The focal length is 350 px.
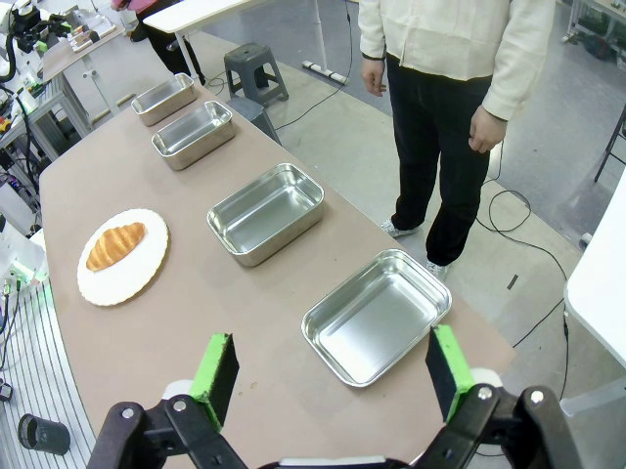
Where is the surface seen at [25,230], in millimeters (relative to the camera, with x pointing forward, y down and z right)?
(1947, -86, -2080)

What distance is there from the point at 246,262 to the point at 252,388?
0.197 meters

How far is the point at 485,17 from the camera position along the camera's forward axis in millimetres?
550

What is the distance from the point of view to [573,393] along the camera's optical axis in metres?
1.068

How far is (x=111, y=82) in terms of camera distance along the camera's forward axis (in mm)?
3141

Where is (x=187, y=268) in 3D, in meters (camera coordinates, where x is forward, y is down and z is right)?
(0.597, 0.046, -0.223)

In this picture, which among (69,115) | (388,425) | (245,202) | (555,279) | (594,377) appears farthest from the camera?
(69,115)

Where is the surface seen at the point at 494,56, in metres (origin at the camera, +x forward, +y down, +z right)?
(0.628, -0.408, 0.397)

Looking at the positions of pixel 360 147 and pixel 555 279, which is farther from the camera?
pixel 360 147

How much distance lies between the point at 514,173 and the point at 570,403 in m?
1.415

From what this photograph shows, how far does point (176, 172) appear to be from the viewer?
751 millimetres

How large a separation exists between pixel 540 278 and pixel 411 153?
2.823 feet

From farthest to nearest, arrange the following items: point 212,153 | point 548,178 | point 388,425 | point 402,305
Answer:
point 548,178 > point 212,153 > point 402,305 > point 388,425

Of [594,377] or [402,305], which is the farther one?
[594,377]

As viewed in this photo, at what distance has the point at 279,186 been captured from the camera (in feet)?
2.113

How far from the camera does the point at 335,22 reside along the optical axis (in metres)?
3.150

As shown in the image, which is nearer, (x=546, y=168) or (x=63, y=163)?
(x=63, y=163)

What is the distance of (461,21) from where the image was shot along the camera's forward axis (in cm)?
58.8

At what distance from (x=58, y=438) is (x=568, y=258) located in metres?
2.015

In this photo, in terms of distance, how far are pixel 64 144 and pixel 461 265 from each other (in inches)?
108.79

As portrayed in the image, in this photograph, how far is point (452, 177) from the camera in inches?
40.92

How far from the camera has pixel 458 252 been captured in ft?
4.524

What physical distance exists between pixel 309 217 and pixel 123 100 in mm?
3150
